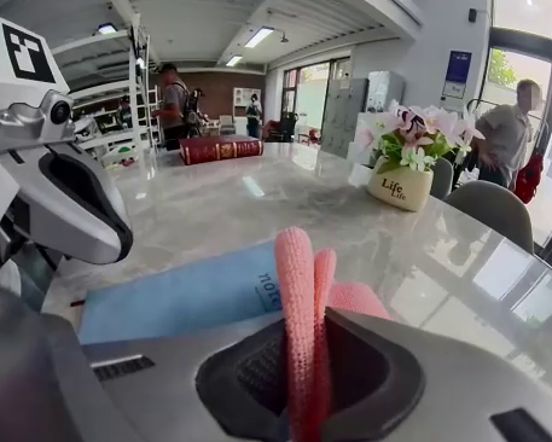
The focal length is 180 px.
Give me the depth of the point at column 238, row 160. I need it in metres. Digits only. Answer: 0.50
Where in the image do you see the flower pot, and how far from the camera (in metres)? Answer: column 401, row 187, 0.27 m
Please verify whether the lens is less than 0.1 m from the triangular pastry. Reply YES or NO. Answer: no triangular pastry in this image
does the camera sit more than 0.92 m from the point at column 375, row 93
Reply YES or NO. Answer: YES
